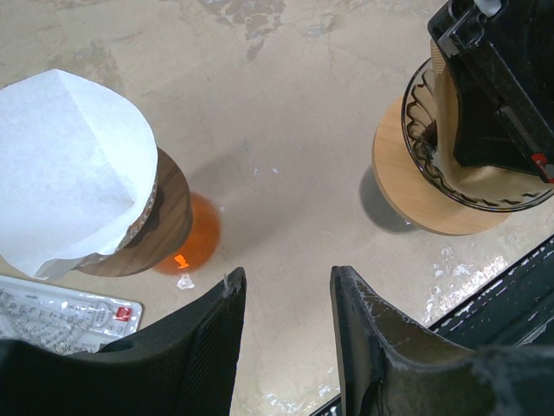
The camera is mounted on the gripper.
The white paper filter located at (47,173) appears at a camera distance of 229 mm.
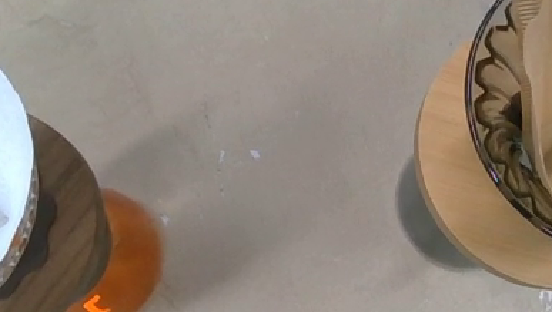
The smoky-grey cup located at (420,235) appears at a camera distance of 384 mm.
